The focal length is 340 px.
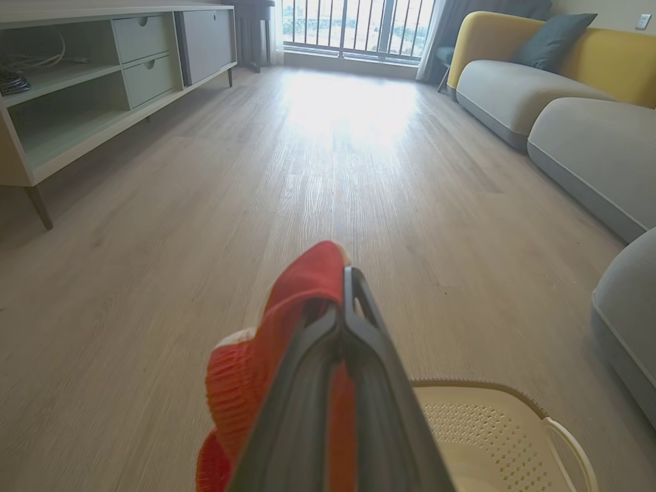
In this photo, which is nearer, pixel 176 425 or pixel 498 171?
pixel 176 425

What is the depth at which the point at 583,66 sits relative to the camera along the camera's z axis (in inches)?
74.59

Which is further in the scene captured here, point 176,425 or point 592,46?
point 592,46

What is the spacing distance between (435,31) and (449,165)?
237.1 centimetres

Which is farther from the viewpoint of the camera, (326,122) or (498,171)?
(326,122)

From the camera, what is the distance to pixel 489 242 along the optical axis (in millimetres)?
1044

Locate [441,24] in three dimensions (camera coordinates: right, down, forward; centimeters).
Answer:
(110.0, -216.1, 308.5)

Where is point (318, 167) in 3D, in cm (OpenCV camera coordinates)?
(-4.1, -34.2, 143.8)

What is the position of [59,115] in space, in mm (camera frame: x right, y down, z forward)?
(-941, -459, 1185)

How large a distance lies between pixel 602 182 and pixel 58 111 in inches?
77.81

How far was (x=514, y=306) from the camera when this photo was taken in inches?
32.37

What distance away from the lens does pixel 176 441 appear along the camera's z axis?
55.3 centimetres

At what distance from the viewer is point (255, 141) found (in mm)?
1626

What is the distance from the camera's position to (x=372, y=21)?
3317mm

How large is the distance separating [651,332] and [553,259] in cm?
49.8

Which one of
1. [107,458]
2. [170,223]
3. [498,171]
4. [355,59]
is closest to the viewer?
[107,458]

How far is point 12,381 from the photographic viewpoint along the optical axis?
61.9cm

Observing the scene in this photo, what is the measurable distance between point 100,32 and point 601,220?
1.880 m

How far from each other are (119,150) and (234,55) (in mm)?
1285

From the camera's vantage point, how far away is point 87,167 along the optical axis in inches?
51.05

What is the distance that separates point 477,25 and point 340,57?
1.420 meters

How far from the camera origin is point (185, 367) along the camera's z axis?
25.93 inches

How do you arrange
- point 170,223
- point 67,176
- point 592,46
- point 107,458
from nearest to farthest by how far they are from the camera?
point 107,458, point 170,223, point 67,176, point 592,46
